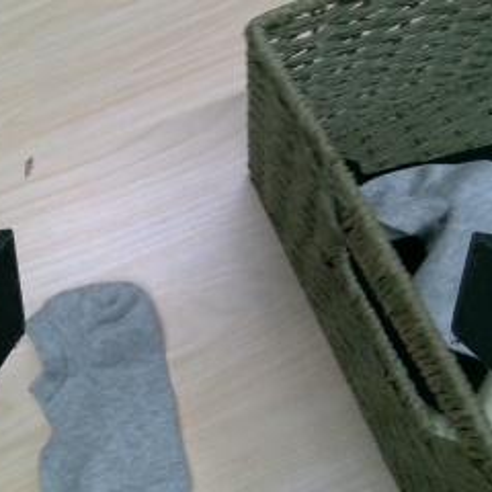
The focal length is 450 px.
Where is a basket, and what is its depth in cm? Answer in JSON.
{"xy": [396, 83], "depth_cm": 25.7}
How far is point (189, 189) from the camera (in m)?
0.286
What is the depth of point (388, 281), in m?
0.145
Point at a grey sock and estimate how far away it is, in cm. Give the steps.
Location: (103, 392)
Endpoints: (38, 398), (169, 384)
Size in pixels = √((169 - 38)² + (398 - 384)²) = 132 px
Real size ≈ 7.5 cm
Depth = focal length × real size / size in pixels = 450 × 7.5 / 132 = 25.6 cm
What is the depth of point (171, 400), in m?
0.245
